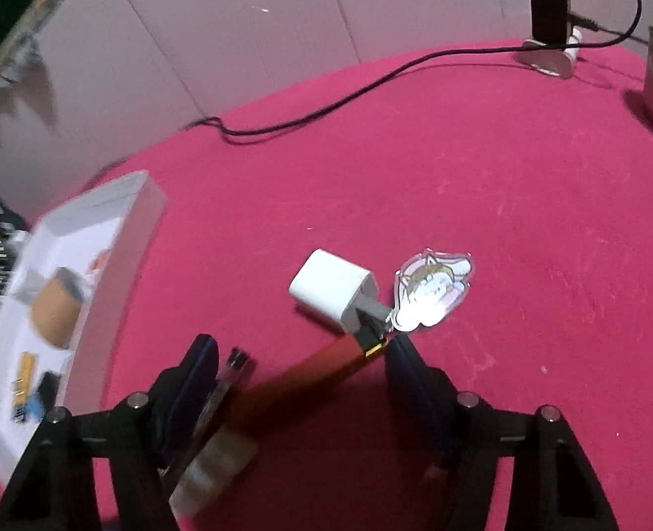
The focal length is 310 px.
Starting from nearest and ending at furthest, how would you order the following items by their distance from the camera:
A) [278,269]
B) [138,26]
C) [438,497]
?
1. [438,497]
2. [278,269]
3. [138,26]

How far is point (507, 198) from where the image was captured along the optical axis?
14.8 cm

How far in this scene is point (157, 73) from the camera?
256mm

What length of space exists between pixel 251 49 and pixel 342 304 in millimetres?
291

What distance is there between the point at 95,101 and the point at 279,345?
0.377 metres

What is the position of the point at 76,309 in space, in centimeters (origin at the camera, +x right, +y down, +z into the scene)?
(-18.2, 3.5, 16.7)

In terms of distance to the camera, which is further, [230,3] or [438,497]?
[230,3]

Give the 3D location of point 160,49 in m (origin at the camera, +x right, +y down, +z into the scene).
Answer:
(-0.176, -0.236, 0.233)

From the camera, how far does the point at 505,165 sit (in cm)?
15.9

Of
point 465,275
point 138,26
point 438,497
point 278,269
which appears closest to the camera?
point 438,497

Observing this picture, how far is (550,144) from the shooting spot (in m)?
0.155

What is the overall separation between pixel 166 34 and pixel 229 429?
35.5 cm

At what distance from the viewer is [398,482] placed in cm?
9.8

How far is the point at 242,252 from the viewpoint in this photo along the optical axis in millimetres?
186

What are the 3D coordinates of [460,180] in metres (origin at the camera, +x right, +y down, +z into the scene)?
(0.080, -0.050, 0.164)

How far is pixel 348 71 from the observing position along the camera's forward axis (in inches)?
10.94

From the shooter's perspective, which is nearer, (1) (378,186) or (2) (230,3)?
(1) (378,186)

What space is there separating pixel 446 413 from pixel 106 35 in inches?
16.47

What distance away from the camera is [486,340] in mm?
117

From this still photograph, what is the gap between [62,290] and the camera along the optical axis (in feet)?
0.526

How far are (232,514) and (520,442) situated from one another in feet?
0.413

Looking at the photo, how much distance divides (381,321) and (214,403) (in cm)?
8.1

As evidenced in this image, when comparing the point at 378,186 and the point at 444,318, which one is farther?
the point at 378,186
